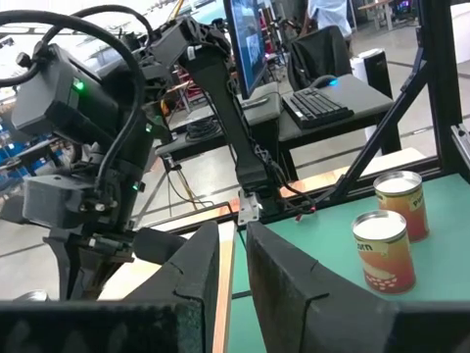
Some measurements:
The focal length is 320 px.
What depth would a depth sensor at the camera report for the can at pixel (380,230)? Round it. 42cm
The can at pixel (380,230) — real length? Round it. 11cm
